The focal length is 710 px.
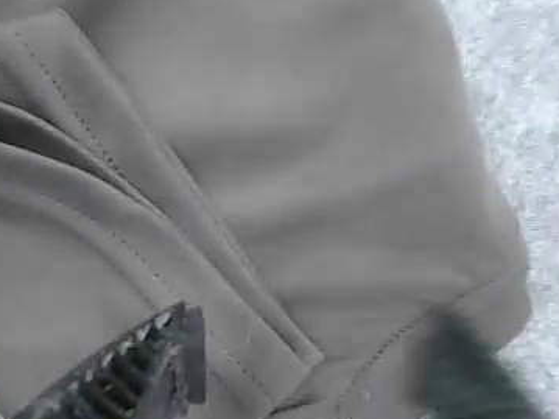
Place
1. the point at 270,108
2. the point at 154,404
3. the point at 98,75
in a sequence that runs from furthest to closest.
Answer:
the point at 270,108 → the point at 98,75 → the point at 154,404

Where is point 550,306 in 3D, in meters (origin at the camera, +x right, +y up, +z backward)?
(0.085, -0.031, -0.227)

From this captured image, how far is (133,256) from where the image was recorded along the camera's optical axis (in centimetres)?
16.6

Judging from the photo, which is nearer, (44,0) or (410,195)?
(44,0)

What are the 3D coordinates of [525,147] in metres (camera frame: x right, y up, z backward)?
(0.072, 0.018, -0.213)

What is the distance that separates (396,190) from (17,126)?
9.7 centimetres

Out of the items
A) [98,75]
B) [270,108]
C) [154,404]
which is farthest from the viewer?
[270,108]

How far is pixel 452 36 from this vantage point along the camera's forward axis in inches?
7.67

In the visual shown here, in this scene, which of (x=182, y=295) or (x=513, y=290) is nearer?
(x=182, y=295)

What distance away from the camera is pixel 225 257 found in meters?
0.174

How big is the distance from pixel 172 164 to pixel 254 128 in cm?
2.6

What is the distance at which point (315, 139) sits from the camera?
0.187 meters

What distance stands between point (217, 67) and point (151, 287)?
57 mm

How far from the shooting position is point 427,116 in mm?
192

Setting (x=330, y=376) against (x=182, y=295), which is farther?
(x=330, y=376)

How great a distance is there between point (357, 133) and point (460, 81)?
33 mm

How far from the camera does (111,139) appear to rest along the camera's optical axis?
0.164m

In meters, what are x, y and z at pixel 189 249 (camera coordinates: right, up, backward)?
(-0.022, -0.010, -0.169)

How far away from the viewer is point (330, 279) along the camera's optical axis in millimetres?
192

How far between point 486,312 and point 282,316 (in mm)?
62

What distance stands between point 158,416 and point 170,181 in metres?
0.071

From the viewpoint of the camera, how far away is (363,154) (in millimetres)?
190

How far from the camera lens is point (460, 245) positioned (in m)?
0.198
